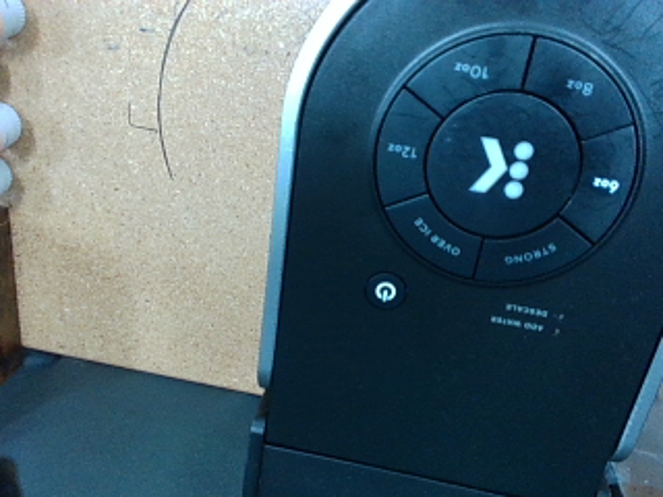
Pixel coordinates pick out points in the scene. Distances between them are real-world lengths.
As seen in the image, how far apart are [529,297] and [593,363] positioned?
29 millimetres

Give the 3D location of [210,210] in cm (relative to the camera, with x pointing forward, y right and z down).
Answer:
(52.4, -10.9, -3.1)

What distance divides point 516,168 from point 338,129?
1.88 inches

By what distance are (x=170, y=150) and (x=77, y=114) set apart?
0.259 ft

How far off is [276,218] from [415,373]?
6.4 cm

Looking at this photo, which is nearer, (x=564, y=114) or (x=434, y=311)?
(x=564, y=114)

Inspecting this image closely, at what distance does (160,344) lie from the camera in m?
0.584

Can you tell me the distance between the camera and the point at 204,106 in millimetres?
490

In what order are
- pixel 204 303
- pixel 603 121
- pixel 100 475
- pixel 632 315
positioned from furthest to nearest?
pixel 204 303, pixel 100 475, pixel 632 315, pixel 603 121

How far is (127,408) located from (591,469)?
0.444m

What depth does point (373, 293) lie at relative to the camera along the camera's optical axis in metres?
0.186

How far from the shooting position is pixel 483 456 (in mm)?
204

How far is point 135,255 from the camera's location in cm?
55.1

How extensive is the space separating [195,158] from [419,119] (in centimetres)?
37.3

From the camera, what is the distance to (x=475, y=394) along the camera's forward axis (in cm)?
19.5

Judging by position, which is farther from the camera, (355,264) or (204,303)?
(204,303)

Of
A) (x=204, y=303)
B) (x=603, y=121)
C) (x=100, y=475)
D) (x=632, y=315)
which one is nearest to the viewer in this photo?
(x=603, y=121)

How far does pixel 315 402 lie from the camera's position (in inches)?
8.08

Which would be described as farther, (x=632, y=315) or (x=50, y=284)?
(x=50, y=284)

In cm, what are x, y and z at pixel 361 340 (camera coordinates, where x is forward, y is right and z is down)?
(19.4, 0.6, 2.9)

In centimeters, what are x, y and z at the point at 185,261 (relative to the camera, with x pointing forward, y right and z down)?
(54.6, -13.5, 1.3)

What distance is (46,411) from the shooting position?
1.765 feet

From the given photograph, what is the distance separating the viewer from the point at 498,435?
20.0 centimetres
